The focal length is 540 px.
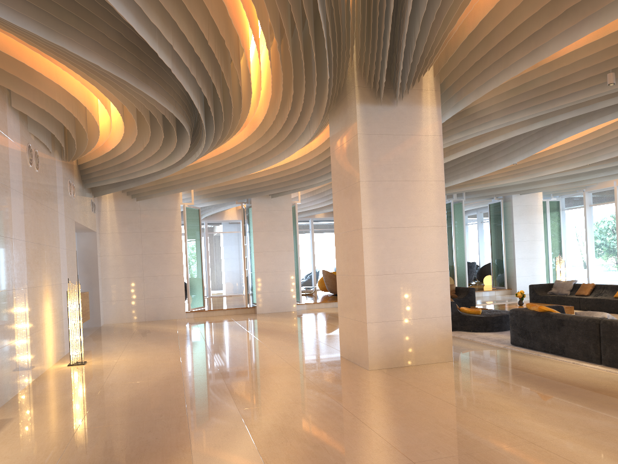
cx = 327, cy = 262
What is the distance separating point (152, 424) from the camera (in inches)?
200

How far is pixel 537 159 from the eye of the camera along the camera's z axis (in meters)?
13.9

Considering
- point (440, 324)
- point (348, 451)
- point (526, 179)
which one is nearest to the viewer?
point (348, 451)

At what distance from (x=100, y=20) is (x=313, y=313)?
1130 centimetres

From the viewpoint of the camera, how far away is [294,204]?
55.9 feet

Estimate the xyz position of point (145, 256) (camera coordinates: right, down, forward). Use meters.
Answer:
(-5.33, -0.19, 15.65)

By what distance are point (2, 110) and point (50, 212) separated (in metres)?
2.74

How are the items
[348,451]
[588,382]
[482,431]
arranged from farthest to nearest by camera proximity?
[588,382] → [482,431] → [348,451]

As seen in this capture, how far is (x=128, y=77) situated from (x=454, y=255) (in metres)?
14.4

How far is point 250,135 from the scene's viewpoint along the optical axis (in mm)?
10538

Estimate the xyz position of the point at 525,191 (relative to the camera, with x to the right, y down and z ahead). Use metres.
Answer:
(6.77, -2.43, 18.31)

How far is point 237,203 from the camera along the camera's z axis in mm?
16605

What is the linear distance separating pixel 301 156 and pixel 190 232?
5.59m

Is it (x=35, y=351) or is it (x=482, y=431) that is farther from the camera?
(x=35, y=351)

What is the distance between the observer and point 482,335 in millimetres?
9562

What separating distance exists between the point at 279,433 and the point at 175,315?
39.3 ft

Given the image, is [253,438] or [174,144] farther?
[174,144]

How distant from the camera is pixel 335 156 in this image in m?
8.01

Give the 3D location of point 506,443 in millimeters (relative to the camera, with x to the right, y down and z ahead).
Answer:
(1364, 1380, 4090)

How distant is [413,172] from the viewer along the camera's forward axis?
728 cm

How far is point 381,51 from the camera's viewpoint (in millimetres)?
5559

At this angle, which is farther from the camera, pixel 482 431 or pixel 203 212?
pixel 203 212

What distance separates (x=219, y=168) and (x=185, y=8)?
7412 millimetres
